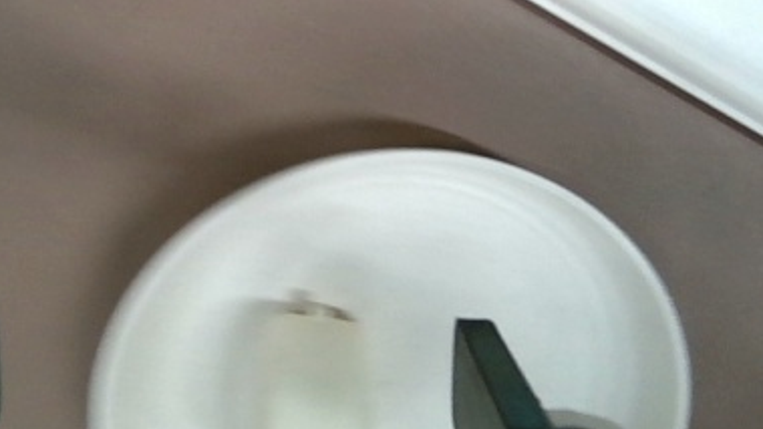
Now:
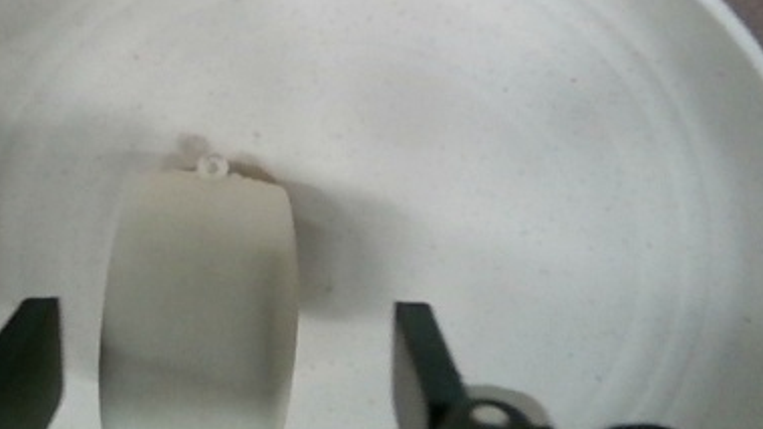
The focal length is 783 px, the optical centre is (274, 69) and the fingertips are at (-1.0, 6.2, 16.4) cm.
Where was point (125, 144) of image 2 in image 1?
[256, 294]
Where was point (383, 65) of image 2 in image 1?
[423, 250]
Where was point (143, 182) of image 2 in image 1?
[269, 318]
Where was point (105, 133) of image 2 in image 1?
[243, 288]
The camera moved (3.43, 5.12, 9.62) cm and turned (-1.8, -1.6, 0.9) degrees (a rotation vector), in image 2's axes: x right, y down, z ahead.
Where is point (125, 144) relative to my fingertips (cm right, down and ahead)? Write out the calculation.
Match in image 1: (256, 294)
Lens distortion: small
Corrected for the turn = (256, 294) rotated by (1.8, 1.6, -0.9) degrees = (281, 268)
Shift in x = 281 − 125 = 156 px
Pixels from centre = 281 − 274 = 7 px
Depth = (focal length × move right − pixels from centre × move ahead) / shift = (783 × 3.43 − 7 × 9.62) / 156 = (2685.69 − 67.34) / 156 = 2618.35 / 156 = 16.8 cm
Right of the camera = (x − centre x) × depth / focal length = (125 − 274) × 16.8 / 783 = -3.2 cm
Down from the camera = (y − centre y) × depth / focal length = (144 − 69) × 16.8 / 783 = 1.6 cm
From the fingertips = (right, down, depth) − fingertips = (-3.2, 1.6, 16.8) − (-1.0, 6.2, 16.4) = (-2.2, -4.6, 0.4) cm
Between the fingers? no
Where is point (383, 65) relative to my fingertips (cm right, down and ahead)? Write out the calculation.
Match in image 1: (423, 250)
Lens distortion: small
Corrected for the turn = (423, 250) rotated by (1.8, 1.6, -0.9) degrees = (447, 223)
Shift in y = 223 − 65 = 158 px
Pixels from centre = 223 − 69 = 154 px
Depth = (focal length × move down − pixels from centre × move ahead) / shift = (783 × 5.12 − 154 × 9.62) / 158 = (4008.96 − 1481.48) / 158 = 2527.48 / 158 = 16.0 cm
Right of the camera = (x − centre x) × depth / focal length = (383 − 274) × 16.0 / 783 = 2.2 cm
Down from the camera = (y − centre y) × depth / focal length = (65 − 69) × 16.0 / 783 = -0.1 cm
From the fingertips = (right, down, depth) − fingertips = (2.2, -0.1, 16.0) − (-1.0, 6.2, 16.4) = (3.2, -6.3, -0.4) cm
Between the fingers? no
